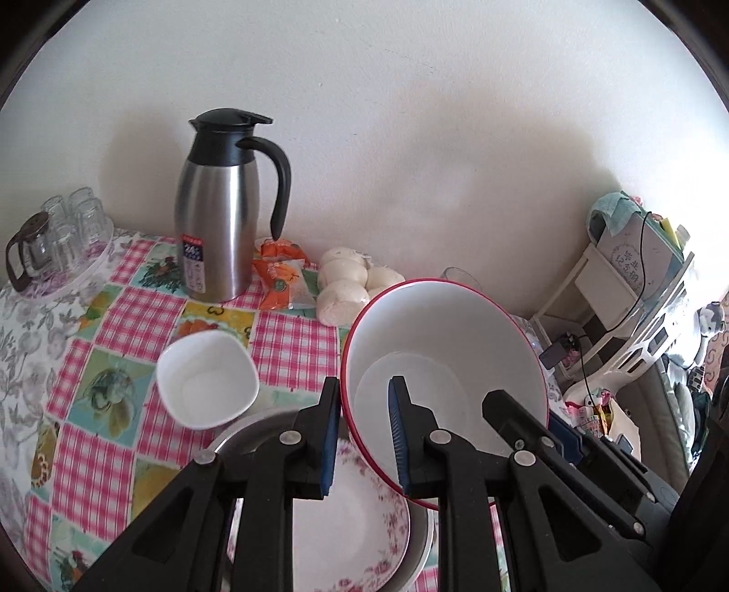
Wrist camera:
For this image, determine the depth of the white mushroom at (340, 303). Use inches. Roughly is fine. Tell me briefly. Roughly 16 inches.
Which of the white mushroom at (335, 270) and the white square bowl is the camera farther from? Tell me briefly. It's the white mushroom.
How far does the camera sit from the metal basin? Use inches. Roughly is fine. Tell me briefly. It's 9 inches away.
